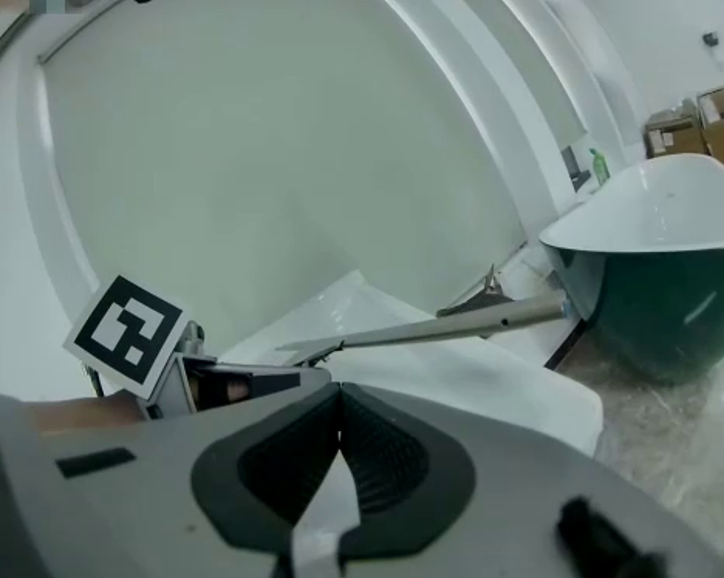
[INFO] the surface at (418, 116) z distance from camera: 75 cm.
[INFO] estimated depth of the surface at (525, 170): 81 cm.
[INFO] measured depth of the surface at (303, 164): 67 cm.
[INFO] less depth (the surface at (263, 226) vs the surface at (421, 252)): The surface at (263, 226).
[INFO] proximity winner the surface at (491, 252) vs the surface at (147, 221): The surface at (147, 221).
